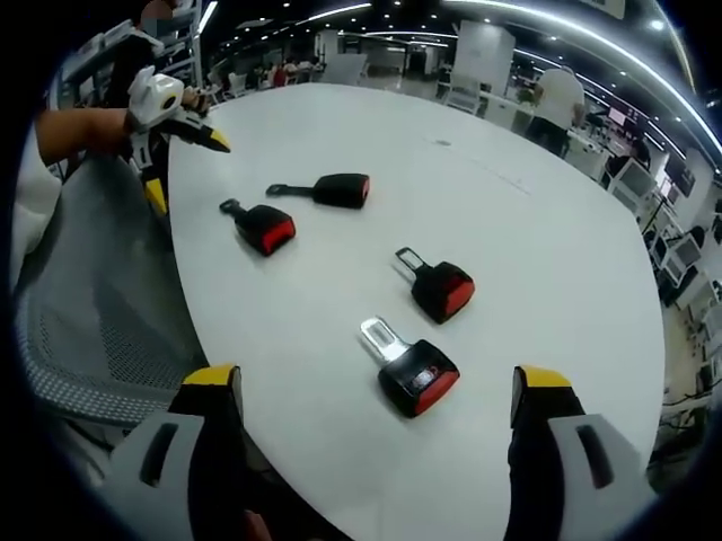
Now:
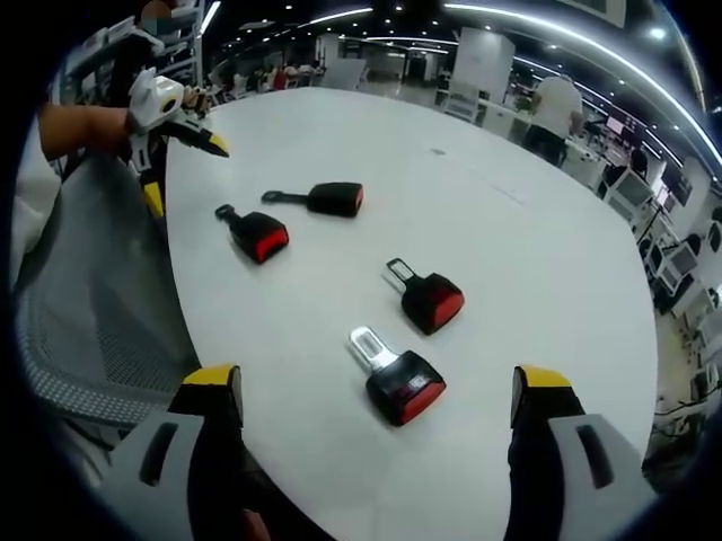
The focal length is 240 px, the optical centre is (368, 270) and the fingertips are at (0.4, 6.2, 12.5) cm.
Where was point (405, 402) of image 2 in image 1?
[419, 393]
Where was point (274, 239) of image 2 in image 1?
[281, 231]
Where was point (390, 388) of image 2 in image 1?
[403, 378]
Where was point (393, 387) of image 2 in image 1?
[406, 377]
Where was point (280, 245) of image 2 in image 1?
[287, 237]
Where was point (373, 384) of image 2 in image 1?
[386, 375]
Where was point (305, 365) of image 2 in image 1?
[314, 358]
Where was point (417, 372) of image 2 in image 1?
[431, 362]
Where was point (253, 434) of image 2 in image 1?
[260, 432]
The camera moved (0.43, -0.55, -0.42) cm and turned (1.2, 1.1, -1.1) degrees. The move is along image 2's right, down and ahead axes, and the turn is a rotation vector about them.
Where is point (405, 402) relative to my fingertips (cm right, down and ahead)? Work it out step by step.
In image 1: (419, 393)
Lens distortion: too large to triangulate
Depth ≈ 16.0 cm
Right of the camera ≈ 2.8 cm
Down from the camera ≈ 10.0 cm
Offset = (right, down, depth) - fingertips = (2.8, 10.0, 16.0) - (0.4, 6.2, 12.5) = (2.4, 3.8, 3.5) cm
Is that point where the fingertips would close? no
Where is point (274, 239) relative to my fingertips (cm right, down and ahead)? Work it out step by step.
In image 1: (281, 231)
Lens distortion: small
With the camera's turn undone = (281, 231) rotated by (-1.2, -1.1, 1.1) degrees = (277, 234)
Shift in y = 234 - 239 = -5 px, too small to triangulate
Depth ≈ 26.7 cm
Right of the camera ≈ -11.1 cm
Down from the camera ≈ -3.7 cm
Offset = (right, down, depth) - fingertips = (-11.1, -3.7, 26.7) - (0.4, 6.2, 12.5) = (-11.5, -9.9, 14.2) cm
Is that point where the fingertips would close? no
